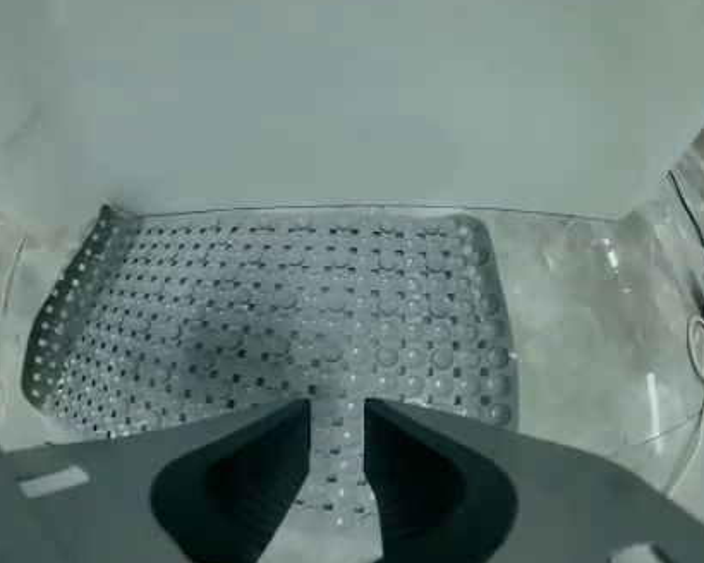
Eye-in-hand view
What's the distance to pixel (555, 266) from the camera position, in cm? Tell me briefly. In camera coordinates, pixel (555, 266) has a depth of 28.7cm.
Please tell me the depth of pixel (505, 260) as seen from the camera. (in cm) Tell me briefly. Judging by eye, pixel (505, 260) is 29.4cm from the camera.
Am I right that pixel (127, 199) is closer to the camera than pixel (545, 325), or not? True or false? False
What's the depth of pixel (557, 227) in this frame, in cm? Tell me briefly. The scene depth at pixel (557, 227) is 30.9cm.
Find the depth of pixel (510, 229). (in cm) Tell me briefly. The camera is separated from pixel (510, 229) by 31.0cm.
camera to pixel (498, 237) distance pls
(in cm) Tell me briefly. Pixel (498, 237) appears at a camera distance of 30.5cm.
